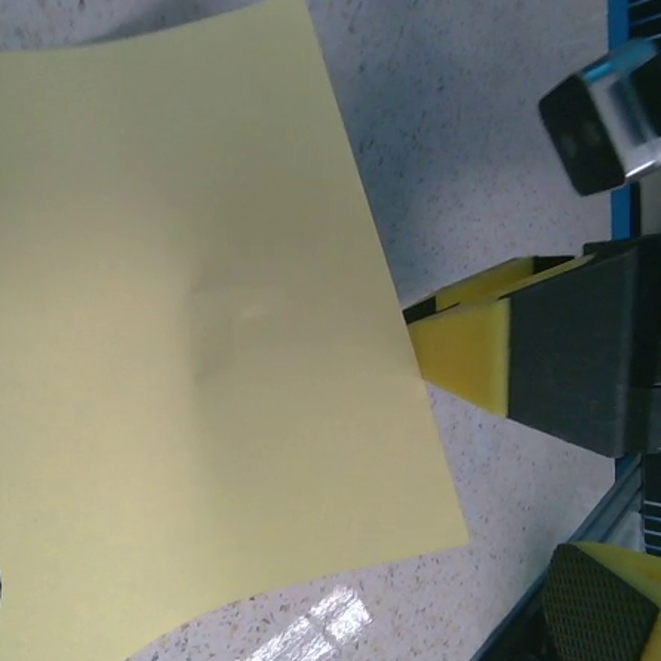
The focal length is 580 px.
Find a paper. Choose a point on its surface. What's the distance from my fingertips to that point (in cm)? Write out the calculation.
Where the fingertips would meet: at (270, 566), depth: about 9.3 cm
Paper: at (100, 341), depth: about 18.4 cm
Forward = object depth - fingertip depth = 18.4 - 9.3 = 9.1 cm
Right of the fingertips: about -5.3 cm
Down from the fingertips: about -3.8 cm
Distance = sqrt(forward^2 + right^2 + down^2) = sqrt(9.1^2 + (-5.3)^2 + (-3.8)^2) = 11.2 cm
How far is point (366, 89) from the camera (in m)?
0.28
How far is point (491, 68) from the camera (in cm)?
36.4
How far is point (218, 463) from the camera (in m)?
0.21
